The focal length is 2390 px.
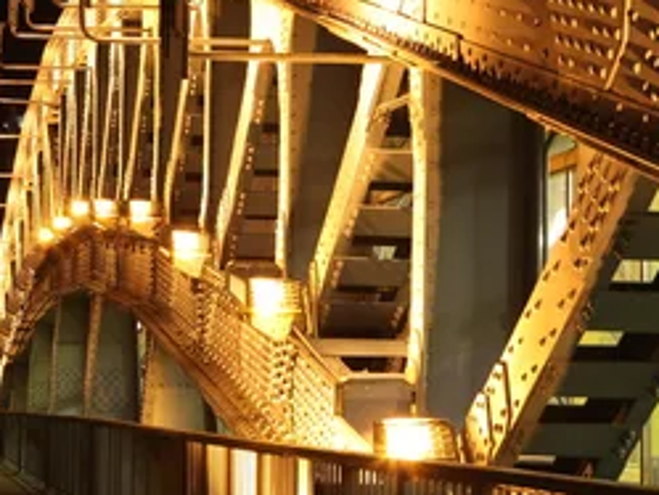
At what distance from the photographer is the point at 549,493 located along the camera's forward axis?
8063 millimetres

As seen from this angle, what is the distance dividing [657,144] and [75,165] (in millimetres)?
32117

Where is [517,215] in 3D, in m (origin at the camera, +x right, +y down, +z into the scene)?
(1.58, -0.27, 20.19)

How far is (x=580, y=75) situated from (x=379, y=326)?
35.4 feet

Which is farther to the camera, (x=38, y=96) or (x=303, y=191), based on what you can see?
(x=38, y=96)

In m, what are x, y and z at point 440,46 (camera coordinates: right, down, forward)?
(0.72, -1.31, 15.64)

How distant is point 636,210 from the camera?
13192mm

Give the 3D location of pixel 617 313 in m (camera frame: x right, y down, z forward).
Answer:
(1.74, 0.40, 14.46)

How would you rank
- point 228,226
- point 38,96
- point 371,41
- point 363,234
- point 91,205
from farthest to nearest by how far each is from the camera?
point 38,96
point 91,205
point 228,226
point 363,234
point 371,41

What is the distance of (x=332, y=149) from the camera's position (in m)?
23.9

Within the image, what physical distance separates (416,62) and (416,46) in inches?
4.7

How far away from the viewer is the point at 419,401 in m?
19.5

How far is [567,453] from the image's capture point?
53.1 feet

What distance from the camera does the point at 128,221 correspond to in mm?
32259

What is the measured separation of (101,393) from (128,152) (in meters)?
20.8

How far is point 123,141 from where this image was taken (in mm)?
35317

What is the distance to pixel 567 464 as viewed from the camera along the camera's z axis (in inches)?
650

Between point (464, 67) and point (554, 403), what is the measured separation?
272 centimetres

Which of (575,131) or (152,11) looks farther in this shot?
(152,11)

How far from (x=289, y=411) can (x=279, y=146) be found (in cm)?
395

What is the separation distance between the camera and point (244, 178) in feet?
83.4

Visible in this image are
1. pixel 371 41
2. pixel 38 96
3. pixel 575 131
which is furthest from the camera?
pixel 38 96

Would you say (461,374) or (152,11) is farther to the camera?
(152,11)
